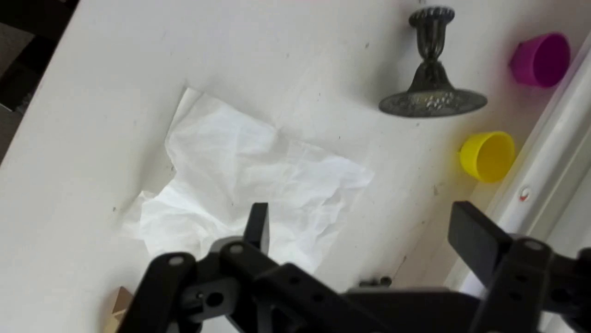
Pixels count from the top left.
Prompt: How far into the scene is point (565, 188), counting from the camera, in centimetres? No need to be exact. Write numbers in words.
Response: forty-two centimetres

Prompt: How far into the scene is point (174, 178), counting from the camera, in centimetres? No need to be exact. Write numbers in words.
Response: twenty-nine centimetres

Prompt: How far into the scene is point (562, 28), counting from the camera, in centimetres? No need to be exact. Write numbers in words.
Response: forty-one centimetres

Prompt: How far into the scene is point (504, 60), counting from the camera, in centimetres? No need to be exact. Write numbers in words.
Response: thirty-nine centimetres

Prompt: How far into the scene is point (45, 142), counting from the camera, in centimetres? No need to be exact. Write numbers in words.
Response: twenty-six centimetres

